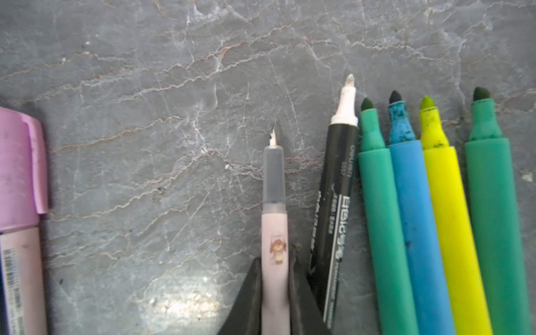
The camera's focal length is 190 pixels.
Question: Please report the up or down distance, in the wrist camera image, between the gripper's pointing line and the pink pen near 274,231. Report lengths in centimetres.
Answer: 2.4 up

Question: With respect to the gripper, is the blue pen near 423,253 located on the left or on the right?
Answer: right

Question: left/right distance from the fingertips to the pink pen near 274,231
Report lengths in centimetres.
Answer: 0.1 right

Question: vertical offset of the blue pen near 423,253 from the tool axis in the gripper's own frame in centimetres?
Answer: 1.5 up

